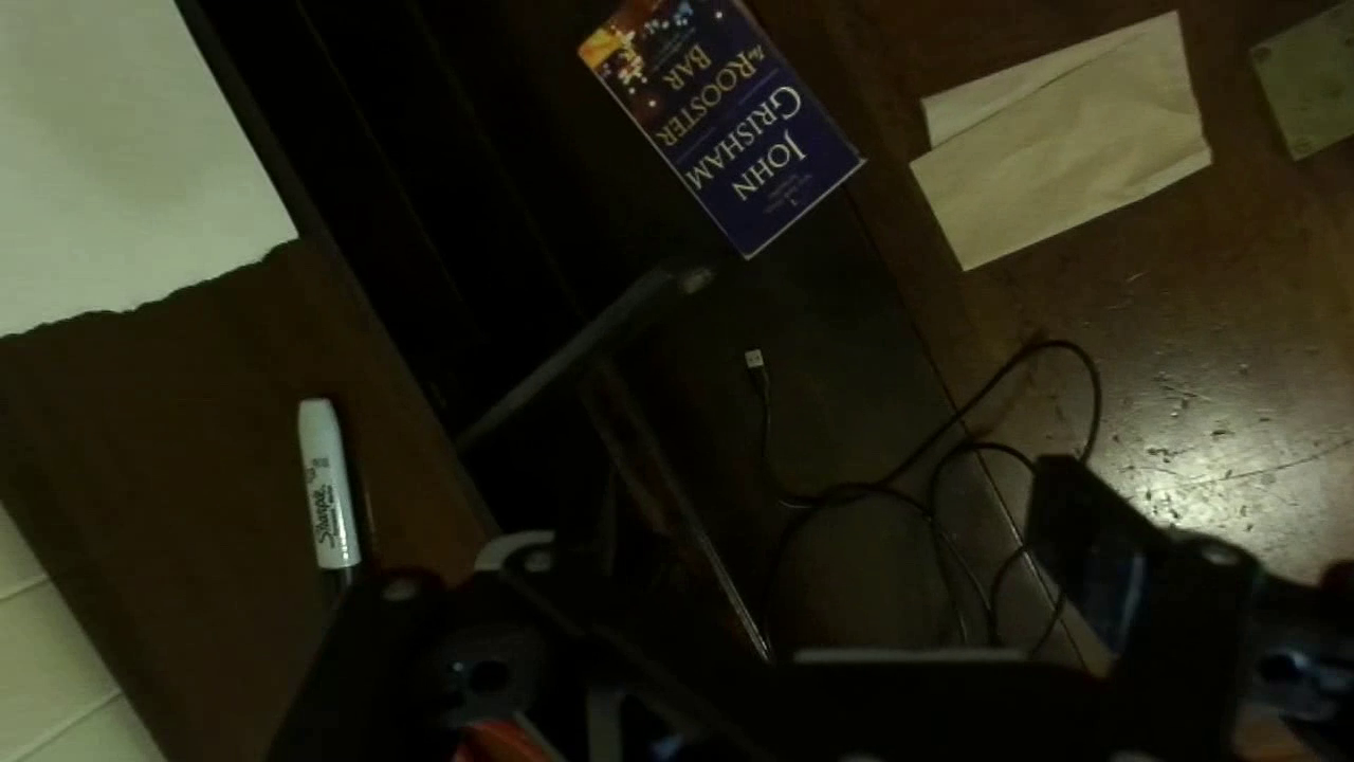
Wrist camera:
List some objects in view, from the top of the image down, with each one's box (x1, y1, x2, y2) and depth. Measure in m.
1. blue paperback book: [579, 0, 863, 258]; 0.535 m
2. metal plate: [1251, 0, 1354, 159]; 0.501 m
3. torn white paper: [0, 0, 296, 335]; 0.386 m
4. torn white paper: [912, 12, 1211, 270]; 0.532 m
5. white Sharpie marker: [298, 398, 362, 600]; 0.386 m

